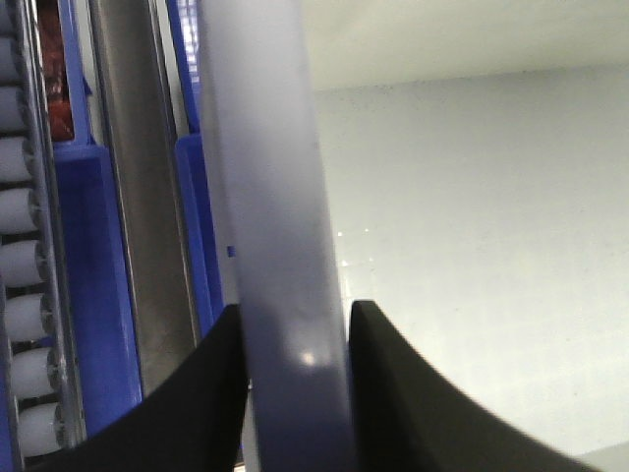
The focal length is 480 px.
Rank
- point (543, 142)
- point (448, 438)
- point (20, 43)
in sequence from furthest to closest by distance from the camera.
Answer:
point (20, 43)
point (543, 142)
point (448, 438)

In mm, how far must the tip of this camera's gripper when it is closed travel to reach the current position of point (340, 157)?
184

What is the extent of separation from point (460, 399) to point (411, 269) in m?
0.222

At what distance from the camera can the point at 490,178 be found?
1.016 ft

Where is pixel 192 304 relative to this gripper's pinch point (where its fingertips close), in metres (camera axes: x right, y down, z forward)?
(-0.069, 0.027, 0.184)

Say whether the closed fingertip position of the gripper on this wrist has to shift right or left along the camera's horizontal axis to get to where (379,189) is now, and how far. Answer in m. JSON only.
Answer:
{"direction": "right", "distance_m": 0.047}

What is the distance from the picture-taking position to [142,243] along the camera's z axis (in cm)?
30.8

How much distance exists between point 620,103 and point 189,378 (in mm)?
359

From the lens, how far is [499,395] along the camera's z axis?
0.300 meters

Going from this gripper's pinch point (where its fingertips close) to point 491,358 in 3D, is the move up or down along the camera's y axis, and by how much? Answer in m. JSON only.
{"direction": "down", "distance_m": 0.059}

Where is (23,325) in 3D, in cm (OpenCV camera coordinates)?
(-17.8, 7.2, 31.3)

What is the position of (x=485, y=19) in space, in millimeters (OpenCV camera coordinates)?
(83, -88, 222)

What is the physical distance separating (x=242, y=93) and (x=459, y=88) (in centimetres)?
25.9

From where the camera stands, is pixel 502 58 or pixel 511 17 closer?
pixel 511 17

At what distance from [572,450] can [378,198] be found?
20.2 cm

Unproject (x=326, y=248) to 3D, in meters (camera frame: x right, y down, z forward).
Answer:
(0.004, 0.006, 0.081)

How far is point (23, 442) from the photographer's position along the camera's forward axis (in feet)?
0.966

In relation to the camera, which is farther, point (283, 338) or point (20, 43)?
point (20, 43)

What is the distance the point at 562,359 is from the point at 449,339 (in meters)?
0.079

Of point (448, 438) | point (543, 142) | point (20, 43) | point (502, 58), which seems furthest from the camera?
point (20, 43)

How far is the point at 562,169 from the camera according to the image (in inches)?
12.60

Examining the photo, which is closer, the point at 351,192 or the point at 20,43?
the point at 351,192

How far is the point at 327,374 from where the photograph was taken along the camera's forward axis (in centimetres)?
8.3

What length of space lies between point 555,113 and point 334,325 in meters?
0.301

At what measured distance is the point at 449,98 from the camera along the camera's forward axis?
0.306 metres

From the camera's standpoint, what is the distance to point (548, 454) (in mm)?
61

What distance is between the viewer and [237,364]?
91mm
